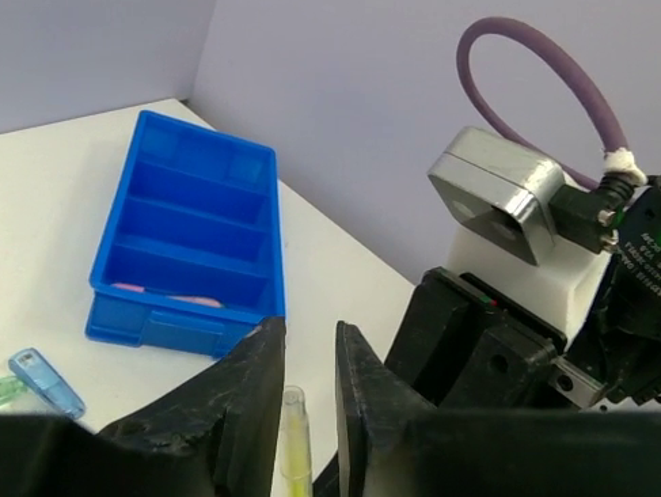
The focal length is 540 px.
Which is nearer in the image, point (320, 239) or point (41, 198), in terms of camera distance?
point (41, 198)

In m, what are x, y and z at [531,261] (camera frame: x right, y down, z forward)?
(0.072, 0.005, 0.191)

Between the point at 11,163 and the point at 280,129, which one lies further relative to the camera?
the point at 280,129

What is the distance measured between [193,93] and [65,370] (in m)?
0.64

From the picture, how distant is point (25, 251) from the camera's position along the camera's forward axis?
594mm

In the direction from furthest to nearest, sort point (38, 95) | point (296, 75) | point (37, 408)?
point (296, 75) > point (38, 95) > point (37, 408)

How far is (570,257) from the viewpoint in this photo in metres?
0.19

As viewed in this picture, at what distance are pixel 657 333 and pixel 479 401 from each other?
0.327 feet

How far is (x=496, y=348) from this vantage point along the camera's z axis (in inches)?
7.32

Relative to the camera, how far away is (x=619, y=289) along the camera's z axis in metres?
0.23

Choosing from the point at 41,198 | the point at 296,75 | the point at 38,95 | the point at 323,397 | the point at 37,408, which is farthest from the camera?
the point at 296,75

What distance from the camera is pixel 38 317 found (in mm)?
542

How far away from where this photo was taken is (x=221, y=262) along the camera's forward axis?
0.70 meters

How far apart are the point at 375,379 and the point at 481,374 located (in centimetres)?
10.6

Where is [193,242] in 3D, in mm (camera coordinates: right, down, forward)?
(-177, -8, 689)

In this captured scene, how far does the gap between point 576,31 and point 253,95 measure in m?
0.52

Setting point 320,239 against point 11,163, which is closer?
point 11,163

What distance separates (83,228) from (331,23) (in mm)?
464

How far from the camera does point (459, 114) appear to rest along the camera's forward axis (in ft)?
2.50

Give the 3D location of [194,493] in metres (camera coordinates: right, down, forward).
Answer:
(-0.018, 0.032, 0.068)

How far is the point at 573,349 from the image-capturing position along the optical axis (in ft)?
0.77

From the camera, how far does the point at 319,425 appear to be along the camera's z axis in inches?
23.10

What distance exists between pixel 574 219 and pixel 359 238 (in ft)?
2.48
